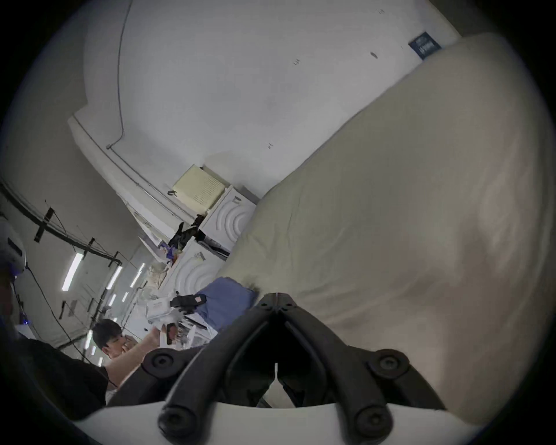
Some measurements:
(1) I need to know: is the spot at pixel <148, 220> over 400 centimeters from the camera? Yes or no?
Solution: No
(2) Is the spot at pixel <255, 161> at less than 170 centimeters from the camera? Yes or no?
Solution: Yes
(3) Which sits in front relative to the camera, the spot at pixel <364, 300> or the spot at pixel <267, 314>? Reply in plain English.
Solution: It's the spot at pixel <267, 314>.
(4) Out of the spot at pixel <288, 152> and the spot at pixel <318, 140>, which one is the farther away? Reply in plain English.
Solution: Probably the spot at pixel <288, 152>.
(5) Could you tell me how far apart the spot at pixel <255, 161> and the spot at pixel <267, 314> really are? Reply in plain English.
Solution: roughly 142.4 centimeters
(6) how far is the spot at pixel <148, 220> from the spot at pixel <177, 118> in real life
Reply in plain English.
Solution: It comes to 171.7 centimeters.
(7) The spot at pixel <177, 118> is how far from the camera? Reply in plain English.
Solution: Maybe 122.9 centimeters.
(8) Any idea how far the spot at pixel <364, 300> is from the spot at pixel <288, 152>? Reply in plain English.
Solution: Close to 118.0 centimeters.
